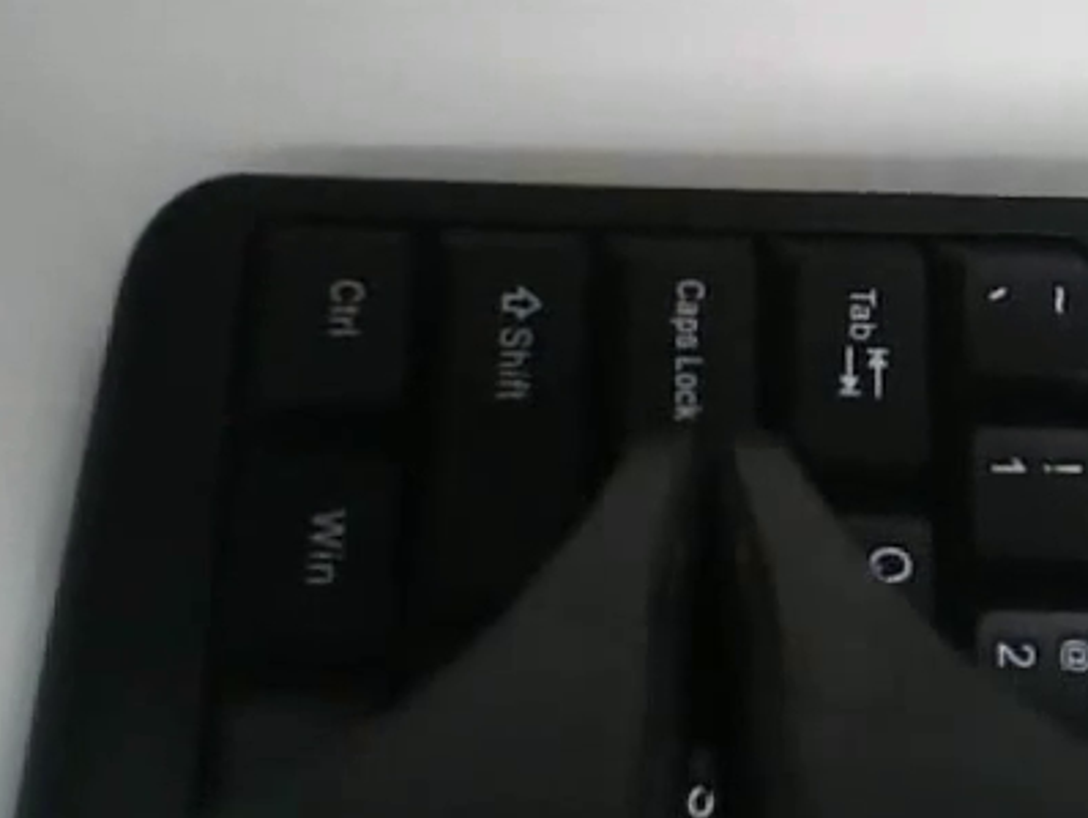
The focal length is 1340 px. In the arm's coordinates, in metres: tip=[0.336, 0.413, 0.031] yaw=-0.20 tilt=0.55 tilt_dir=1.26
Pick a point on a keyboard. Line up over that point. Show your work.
Keyboard: pixel (1064, 411)
Spot straight below the gripper: (670, 569)
Offset right in the image ≈ 0.042 m
Offset up in the image ≈ 0.019 m
Image right, in the arm's axes = (cos(yaw), sin(yaw)) = (cos(-0.20), sin(-0.20)) = (0.980, -0.199)
Image up, in the arm's axes = (-sin(yaw), cos(yaw)) = (0.199, 0.980)
Move = offset right × image right + offset up × image up = 0.042 × (0.980, -0.199) + 0.019 × (0.199, 0.980) = (0.045, 0.010) m
Target = tip + move = (0.336, 0.413) + (0.045, 0.010) = (0.381, 0.423) m
Length of the move = √(0.045² + 0.010²) = 0.046 m
Lined up before moving (within 0.02 m)? 0.046 ≥ 0.02, so no
